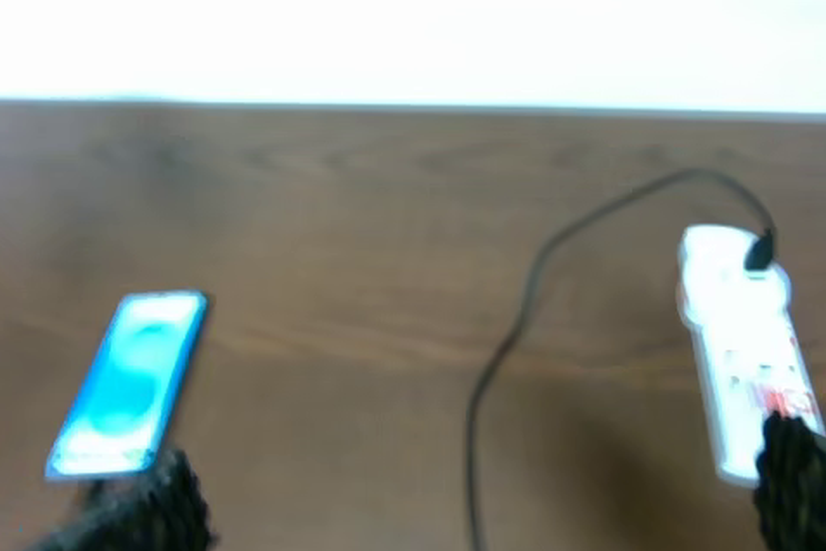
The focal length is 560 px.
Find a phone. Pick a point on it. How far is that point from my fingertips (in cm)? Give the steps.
Where the fingertips would meet: pixel (459, 493), depth ≈ 9.5 cm
Phone: pixel (113, 428), depth ≈ 40.4 cm
Ahead = object depth - fingertip depth = 40.4 - 9.5 = 30.9 cm
Right of the fingertips ≈ -25.1 cm
Down from the fingertips ≈ 6.8 cm
Straight-line distance = √(ahead² + right² + down²) = √(30.9² + (-25.1)² + 6.8²) = 40.4 cm
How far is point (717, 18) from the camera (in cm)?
54.1
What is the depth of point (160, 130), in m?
0.658
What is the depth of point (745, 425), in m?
0.355
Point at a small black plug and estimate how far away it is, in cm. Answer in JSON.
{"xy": [761, 255], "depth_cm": 38.3}
